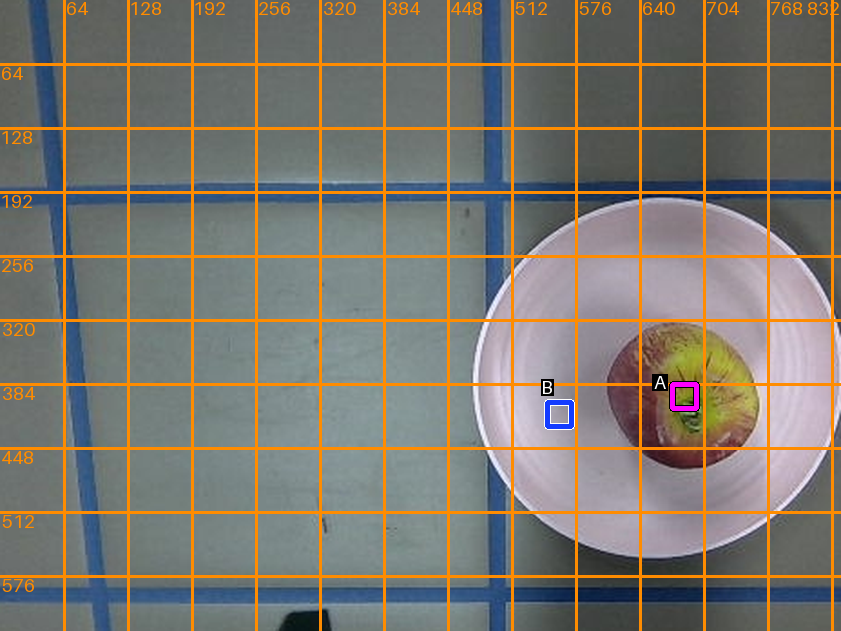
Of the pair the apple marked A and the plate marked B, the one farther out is the plate.
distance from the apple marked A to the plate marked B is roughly 0.095 m
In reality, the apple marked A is 0.068 m wide.
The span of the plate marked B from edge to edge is 0.199 m.
